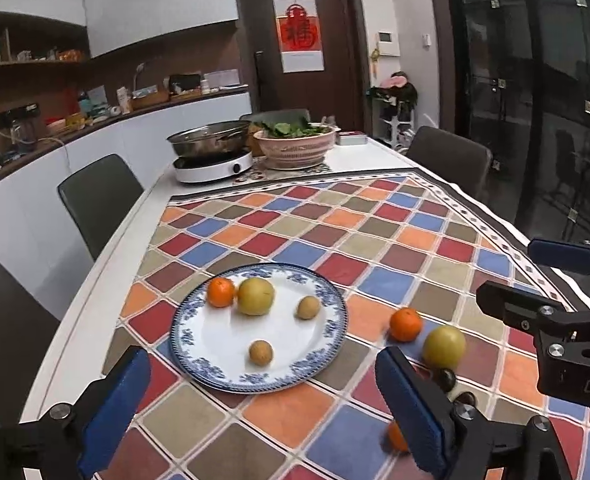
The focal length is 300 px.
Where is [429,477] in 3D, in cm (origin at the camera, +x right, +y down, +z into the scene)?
(12.4, 19.7, 18.2)

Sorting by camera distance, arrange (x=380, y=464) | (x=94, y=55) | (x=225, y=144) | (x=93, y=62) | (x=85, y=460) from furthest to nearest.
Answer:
(x=93, y=62) > (x=94, y=55) > (x=225, y=144) > (x=380, y=464) > (x=85, y=460)

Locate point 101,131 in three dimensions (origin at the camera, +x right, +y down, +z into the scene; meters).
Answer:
(-1.079, -0.654, 1.398)

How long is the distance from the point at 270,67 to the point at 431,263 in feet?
7.34

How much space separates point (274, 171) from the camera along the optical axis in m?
0.90

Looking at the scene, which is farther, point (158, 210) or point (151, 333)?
point (158, 210)

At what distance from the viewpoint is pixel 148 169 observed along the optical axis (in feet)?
6.18

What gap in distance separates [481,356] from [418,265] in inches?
7.35

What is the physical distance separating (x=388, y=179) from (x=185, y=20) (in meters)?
1.68

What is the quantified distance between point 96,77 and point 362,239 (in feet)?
7.62

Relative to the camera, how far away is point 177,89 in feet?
5.98

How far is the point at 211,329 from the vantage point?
354mm

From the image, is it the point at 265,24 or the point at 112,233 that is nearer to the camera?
the point at 112,233

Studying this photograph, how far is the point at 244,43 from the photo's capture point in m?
1.85

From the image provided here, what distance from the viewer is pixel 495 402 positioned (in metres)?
0.23

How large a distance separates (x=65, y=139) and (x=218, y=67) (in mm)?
1249

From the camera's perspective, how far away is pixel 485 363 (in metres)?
0.28

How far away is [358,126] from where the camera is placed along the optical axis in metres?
2.45

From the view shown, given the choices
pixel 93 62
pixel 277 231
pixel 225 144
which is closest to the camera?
pixel 277 231

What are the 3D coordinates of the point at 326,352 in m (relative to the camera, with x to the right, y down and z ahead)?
(0.035, 0.118, 0.305)

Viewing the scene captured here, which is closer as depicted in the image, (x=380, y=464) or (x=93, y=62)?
(x=380, y=464)

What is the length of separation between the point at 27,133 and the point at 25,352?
4.071ft

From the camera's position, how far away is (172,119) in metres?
1.79
